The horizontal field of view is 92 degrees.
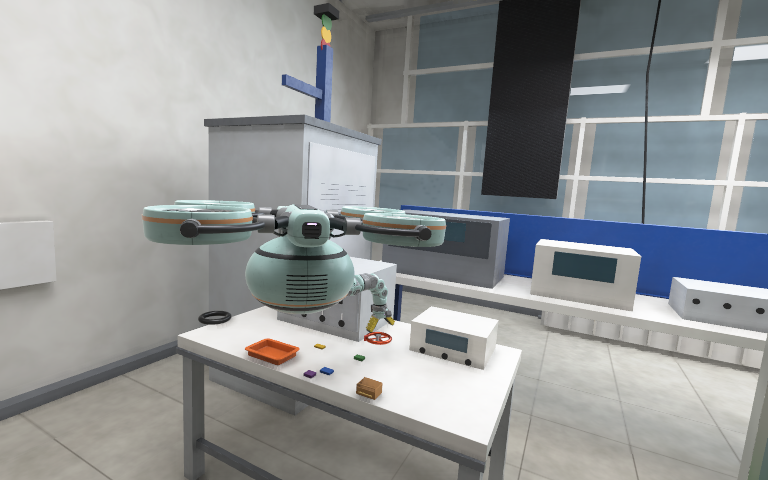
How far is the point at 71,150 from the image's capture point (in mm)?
2551

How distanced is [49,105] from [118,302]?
146.2 centimetres

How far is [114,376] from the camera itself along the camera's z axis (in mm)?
2827

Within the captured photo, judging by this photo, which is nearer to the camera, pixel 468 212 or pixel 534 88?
pixel 468 212

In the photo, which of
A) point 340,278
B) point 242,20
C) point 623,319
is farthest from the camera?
point 242,20

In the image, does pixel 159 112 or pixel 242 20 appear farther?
pixel 242 20

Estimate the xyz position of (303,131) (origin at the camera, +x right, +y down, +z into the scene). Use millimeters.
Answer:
(-487, -656, 2251)

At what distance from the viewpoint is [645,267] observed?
276.2cm

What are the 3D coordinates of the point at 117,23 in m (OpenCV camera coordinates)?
(-1.938, -1.575, 2.709)

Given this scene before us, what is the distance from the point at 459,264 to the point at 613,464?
151.0 cm

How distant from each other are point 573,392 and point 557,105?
10.347 ft

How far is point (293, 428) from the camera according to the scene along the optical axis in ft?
7.765

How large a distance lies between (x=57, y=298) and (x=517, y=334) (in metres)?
4.181

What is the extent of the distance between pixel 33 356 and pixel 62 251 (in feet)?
2.352

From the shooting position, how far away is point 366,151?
2931 mm

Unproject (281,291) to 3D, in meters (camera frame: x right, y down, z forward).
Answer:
(-0.285, 0.143, 1.034)

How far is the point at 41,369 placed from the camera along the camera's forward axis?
2.542 m

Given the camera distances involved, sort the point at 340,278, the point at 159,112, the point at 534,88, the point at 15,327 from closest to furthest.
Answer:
the point at 340,278, the point at 15,327, the point at 159,112, the point at 534,88

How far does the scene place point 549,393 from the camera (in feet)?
9.800

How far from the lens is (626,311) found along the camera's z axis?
2.309m

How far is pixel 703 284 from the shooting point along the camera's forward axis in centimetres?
233.2

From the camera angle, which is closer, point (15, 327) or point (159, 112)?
point (15, 327)

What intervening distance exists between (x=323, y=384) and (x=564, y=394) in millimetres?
2376
